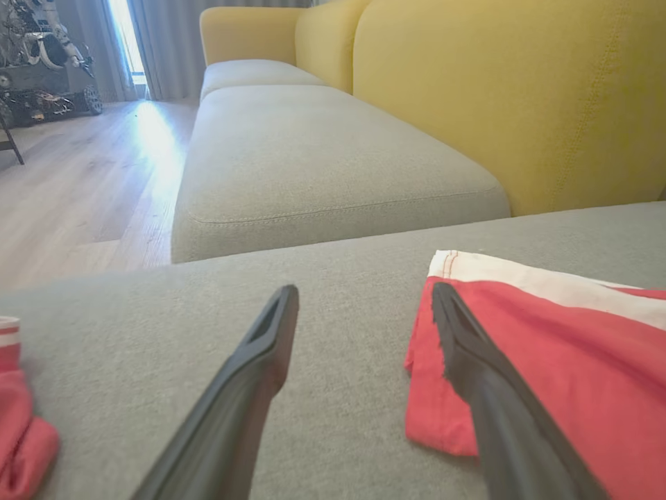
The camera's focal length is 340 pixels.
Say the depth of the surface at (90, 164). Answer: ~171.1 centimeters.
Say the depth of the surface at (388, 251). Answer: ~31.6 centimeters.
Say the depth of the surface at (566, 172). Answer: ~53.5 centimeters.
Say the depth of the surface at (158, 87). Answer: ~316.2 centimeters.
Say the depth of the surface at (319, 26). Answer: ~177.6 centimeters.
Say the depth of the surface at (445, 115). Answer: ~80.3 centimeters.
